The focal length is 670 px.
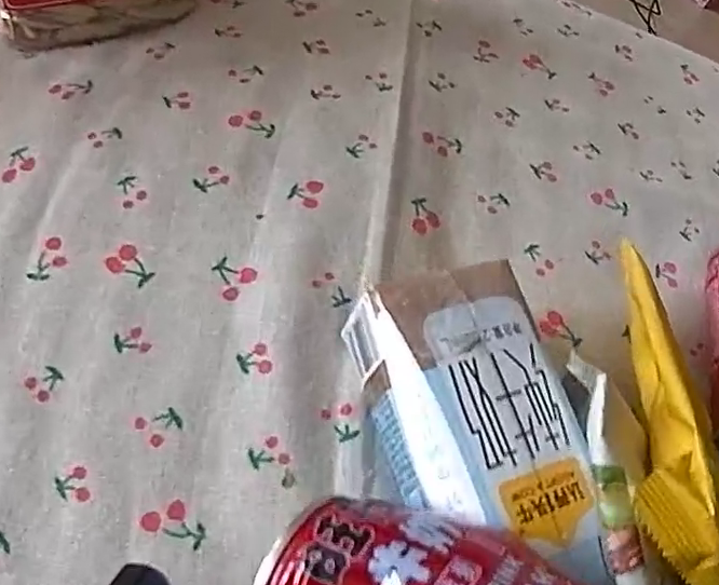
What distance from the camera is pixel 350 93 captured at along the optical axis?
272 millimetres

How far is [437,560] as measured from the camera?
5.25 inches

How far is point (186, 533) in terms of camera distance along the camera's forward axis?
176mm

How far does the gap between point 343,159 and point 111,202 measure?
88 millimetres

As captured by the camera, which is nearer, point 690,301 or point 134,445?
point 134,445

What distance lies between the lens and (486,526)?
0.513ft

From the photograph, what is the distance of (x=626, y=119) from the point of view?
12.30 inches

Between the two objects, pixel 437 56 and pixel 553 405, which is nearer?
pixel 553 405

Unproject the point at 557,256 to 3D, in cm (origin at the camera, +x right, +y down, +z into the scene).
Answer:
(7.8, -1.6, 25.7)

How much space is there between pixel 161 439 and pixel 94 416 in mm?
23

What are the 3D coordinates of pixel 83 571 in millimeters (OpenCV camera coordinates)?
(-80, 75, 164)

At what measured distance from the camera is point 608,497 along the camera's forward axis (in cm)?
14.8

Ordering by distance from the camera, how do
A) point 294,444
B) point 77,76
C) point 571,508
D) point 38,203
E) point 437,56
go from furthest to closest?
point 437,56 → point 77,76 → point 38,203 → point 294,444 → point 571,508

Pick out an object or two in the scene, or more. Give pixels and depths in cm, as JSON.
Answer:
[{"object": "yellow wrapper", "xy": [675, 409], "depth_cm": 16.4}, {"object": "pale milk carton", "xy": [475, 409], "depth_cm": 17.3}]

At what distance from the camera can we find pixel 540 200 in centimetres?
27.0

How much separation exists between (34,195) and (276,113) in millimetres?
99

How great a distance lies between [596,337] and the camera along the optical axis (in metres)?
0.24

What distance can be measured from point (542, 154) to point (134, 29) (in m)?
0.19
